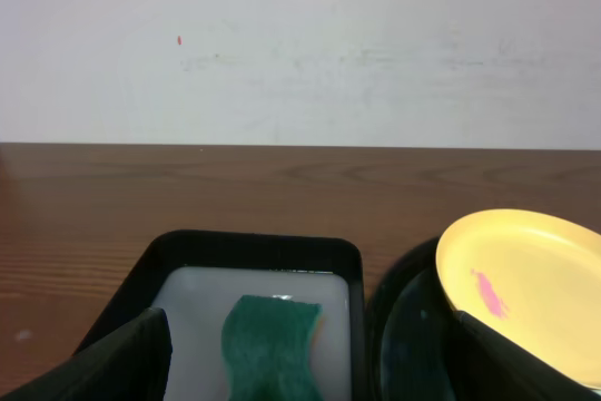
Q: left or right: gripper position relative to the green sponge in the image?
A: right
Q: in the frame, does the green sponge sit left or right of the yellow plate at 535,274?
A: left
